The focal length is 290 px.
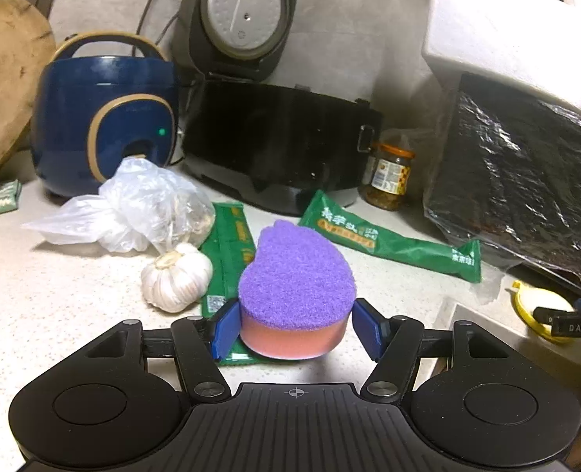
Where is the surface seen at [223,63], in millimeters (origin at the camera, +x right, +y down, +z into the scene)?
(-129, -326, 475)

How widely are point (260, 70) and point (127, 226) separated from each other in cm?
49.3

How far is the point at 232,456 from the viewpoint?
0.04 meters

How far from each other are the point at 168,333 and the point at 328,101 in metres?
0.33

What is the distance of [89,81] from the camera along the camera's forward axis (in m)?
0.22

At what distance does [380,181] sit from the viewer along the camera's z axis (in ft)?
1.64

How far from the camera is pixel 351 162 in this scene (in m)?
0.39

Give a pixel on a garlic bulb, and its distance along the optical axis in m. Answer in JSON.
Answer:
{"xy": [177, 275], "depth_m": 0.175}

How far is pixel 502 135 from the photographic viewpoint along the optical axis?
0.31 meters

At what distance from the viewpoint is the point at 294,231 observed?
7.09 inches

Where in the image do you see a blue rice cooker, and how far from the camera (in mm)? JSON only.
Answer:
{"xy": [103, 120], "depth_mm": 234}

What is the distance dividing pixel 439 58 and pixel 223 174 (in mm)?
354

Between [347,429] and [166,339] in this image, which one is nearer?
[347,429]

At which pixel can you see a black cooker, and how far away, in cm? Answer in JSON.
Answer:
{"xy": [279, 144], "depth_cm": 35.1}

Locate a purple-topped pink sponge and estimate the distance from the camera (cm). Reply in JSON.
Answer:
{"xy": [296, 284], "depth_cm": 14.0}

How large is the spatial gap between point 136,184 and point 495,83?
1.491 ft

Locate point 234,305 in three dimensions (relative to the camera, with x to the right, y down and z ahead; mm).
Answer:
(-25, 32, 128)

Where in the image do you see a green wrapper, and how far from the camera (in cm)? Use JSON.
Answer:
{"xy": [230, 249], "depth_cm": 25.7}

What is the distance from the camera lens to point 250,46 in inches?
19.76

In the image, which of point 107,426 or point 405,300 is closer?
point 107,426

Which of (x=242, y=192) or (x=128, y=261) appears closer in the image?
(x=128, y=261)

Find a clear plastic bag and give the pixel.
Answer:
(138, 210)

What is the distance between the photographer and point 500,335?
0.764 feet
